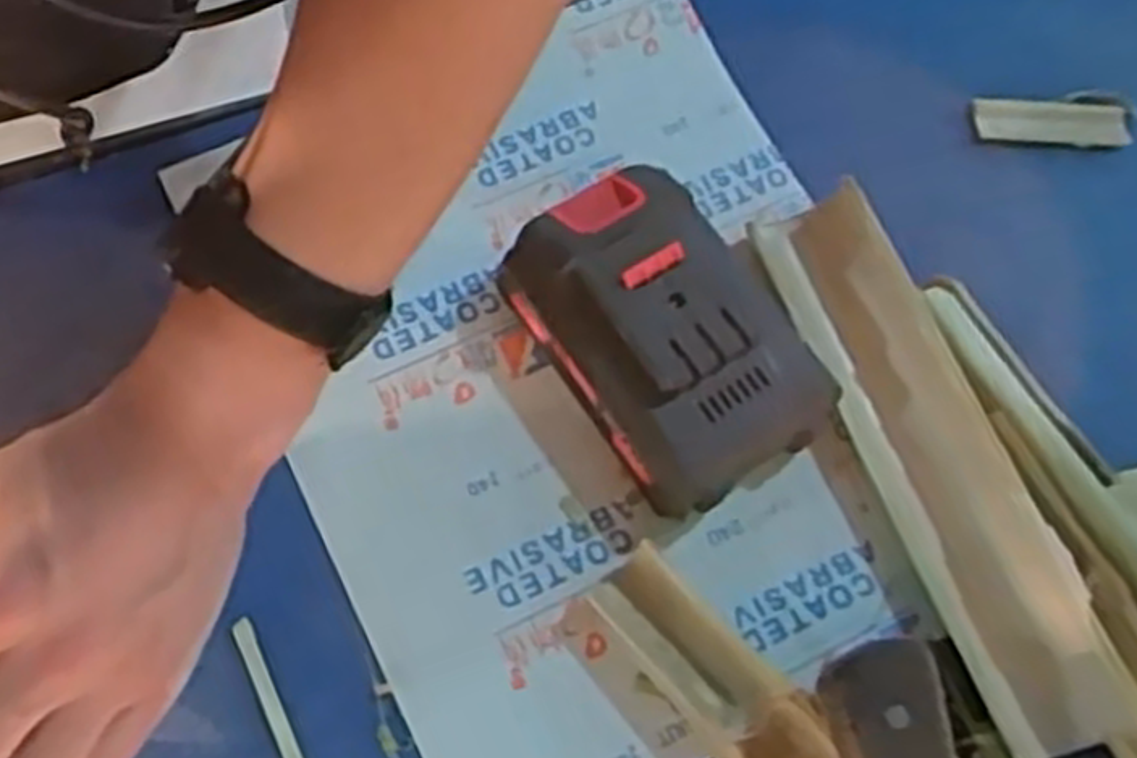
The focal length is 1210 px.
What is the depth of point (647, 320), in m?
0.41
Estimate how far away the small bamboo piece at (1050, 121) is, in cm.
48.9
